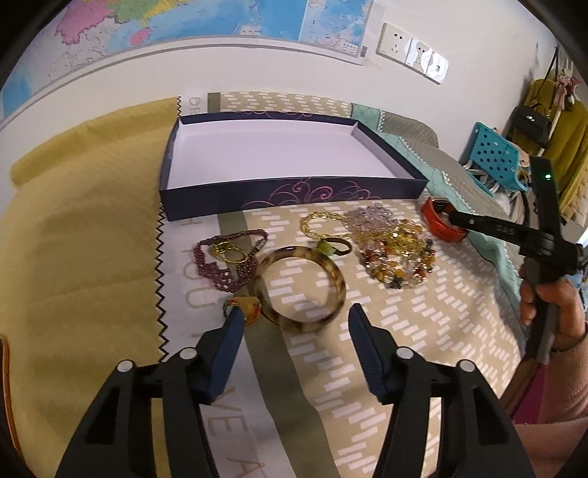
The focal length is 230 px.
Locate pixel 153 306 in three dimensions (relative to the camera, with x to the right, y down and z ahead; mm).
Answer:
(-91, 33, 121)

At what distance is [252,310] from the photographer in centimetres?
13.2

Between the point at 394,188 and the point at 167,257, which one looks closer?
the point at 167,257

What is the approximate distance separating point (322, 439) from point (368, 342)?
6.6 centimetres

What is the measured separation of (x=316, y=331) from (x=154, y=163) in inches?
10.00

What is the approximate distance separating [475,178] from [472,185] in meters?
0.474

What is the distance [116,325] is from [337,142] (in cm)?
35.5

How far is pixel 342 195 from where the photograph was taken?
0.214m

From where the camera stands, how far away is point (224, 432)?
0.084 meters

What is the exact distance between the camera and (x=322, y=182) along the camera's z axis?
0.628 ft

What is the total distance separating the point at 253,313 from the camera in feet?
0.433

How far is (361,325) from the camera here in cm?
9.4

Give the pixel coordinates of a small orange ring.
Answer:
(248,307)

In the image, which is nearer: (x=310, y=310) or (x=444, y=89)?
(x=310, y=310)

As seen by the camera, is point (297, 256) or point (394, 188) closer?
point (297, 256)

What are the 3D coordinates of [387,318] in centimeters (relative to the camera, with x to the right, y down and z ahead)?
(6.7, 4.6, 14.8)

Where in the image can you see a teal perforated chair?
[495, 154]

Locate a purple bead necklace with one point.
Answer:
(230, 261)

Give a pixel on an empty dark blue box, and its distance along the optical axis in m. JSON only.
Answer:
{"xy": [294, 191], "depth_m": 0.191}

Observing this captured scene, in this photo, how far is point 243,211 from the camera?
18.7 centimetres

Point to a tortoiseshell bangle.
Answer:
[299, 289]

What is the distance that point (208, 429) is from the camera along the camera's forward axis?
0.273ft
